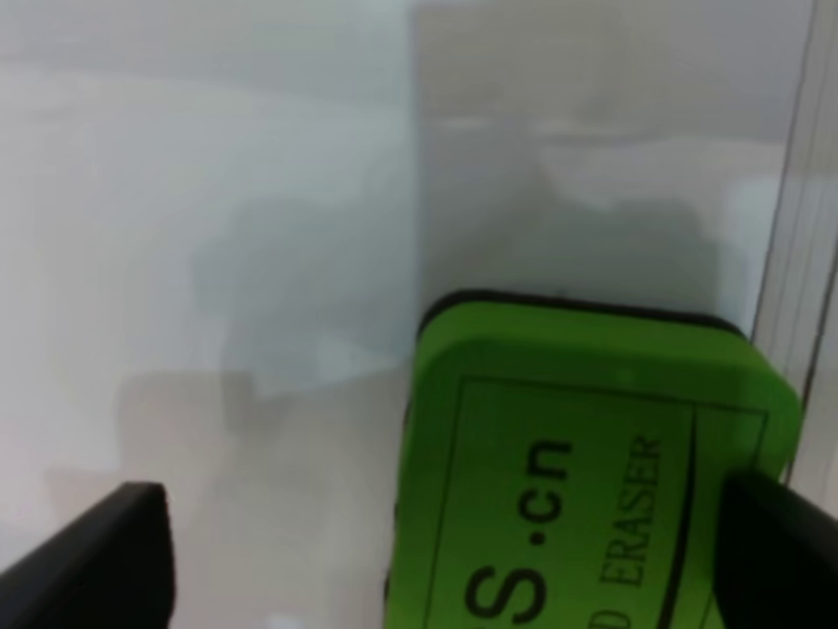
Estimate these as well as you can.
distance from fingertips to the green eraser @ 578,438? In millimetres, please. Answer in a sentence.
From the fingertips, the distance to the green eraser @ 578,438 comes to 24mm.
